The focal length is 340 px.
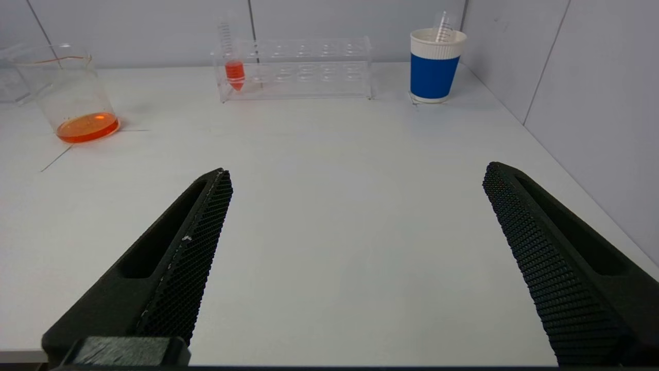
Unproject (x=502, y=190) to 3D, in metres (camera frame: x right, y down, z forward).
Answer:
(0.057, 0.000, 0.112)

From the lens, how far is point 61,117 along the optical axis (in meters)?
0.412

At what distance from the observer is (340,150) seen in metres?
0.407

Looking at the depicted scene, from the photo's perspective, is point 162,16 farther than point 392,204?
Yes

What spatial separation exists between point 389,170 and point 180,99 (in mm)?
369

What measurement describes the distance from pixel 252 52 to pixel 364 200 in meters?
0.471

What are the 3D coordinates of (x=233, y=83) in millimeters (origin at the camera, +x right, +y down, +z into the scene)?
(-153, -166, 519)

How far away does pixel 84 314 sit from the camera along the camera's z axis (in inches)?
2.66

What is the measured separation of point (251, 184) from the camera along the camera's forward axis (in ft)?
1.169

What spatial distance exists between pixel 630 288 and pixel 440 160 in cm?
32.4

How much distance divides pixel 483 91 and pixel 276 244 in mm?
436

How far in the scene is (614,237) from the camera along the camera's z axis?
0.944 ft

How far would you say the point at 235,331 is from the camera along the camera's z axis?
22.6 centimetres

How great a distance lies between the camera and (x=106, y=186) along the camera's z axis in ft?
1.177

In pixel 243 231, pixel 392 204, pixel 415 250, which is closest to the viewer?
pixel 415 250

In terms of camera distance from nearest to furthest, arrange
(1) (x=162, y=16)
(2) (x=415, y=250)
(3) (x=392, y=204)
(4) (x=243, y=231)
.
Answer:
1. (2) (x=415, y=250)
2. (4) (x=243, y=231)
3. (3) (x=392, y=204)
4. (1) (x=162, y=16)

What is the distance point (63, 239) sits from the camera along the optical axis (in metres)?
0.299

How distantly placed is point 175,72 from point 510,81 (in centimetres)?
58.5

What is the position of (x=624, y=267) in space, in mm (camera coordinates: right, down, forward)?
(68, 18, 77)

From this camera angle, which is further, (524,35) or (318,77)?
(318,77)

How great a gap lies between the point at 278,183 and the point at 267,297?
0.139m

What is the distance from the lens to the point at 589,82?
1.087 feet

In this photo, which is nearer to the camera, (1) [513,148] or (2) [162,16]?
(1) [513,148]
